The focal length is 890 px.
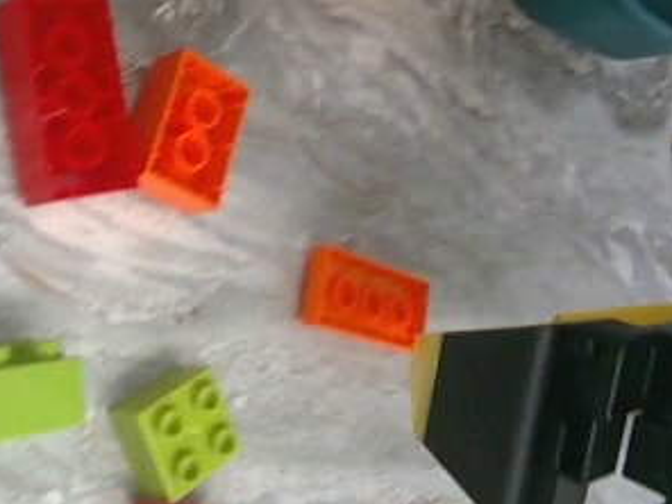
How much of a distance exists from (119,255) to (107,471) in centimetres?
7.0

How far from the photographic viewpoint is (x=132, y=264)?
0.999ft

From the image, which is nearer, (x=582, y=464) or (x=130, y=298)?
(x=582, y=464)

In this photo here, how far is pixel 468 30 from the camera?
45.1 centimetres

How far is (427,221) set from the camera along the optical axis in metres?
0.42

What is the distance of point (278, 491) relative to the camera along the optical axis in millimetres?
345

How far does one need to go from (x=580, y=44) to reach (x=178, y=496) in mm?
352

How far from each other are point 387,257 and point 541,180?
0.13 metres

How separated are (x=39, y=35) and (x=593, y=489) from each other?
38.3cm

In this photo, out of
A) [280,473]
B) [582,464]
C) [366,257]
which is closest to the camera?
[582,464]

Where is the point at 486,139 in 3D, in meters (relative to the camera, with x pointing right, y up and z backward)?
(0.077, 0.058, -0.456)

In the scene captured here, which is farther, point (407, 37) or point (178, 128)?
point (407, 37)

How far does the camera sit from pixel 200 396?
294mm

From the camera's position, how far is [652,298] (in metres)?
0.57

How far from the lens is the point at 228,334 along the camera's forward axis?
33.2 centimetres

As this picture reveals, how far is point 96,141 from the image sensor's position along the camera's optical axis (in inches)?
10.73

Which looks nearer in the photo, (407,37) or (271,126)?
(271,126)

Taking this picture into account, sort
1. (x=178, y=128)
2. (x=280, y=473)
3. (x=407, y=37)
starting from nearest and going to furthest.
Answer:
(x=178, y=128) → (x=280, y=473) → (x=407, y=37)

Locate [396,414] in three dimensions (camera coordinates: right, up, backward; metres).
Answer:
(0.025, -0.068, -0.394)

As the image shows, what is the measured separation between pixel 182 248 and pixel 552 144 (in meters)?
0.26

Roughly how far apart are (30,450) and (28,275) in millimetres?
53

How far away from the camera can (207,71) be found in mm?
302

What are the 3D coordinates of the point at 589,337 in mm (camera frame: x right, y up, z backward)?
(69, -23, -252)
